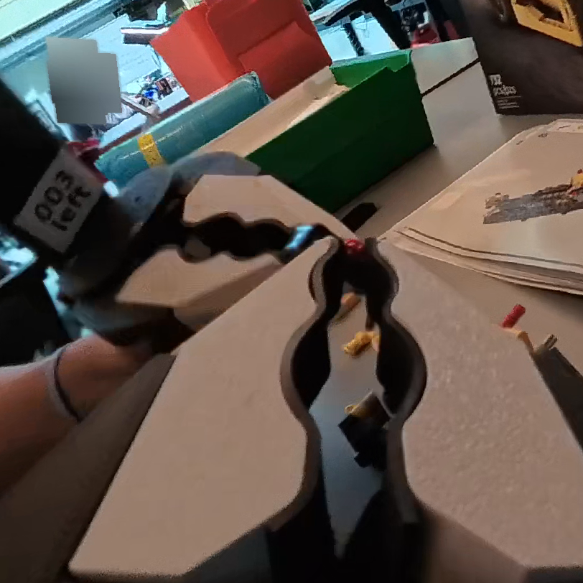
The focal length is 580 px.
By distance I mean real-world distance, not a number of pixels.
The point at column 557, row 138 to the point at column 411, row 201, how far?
They're about 5.5 inches apart.
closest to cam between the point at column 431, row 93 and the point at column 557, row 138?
Should be the point at column 557, row 138.
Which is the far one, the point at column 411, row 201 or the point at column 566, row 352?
It's the point at column 411, row 201.
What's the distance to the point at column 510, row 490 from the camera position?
Around 2.7 inches.
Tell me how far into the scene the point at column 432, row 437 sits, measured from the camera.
Around 3.1 inches.
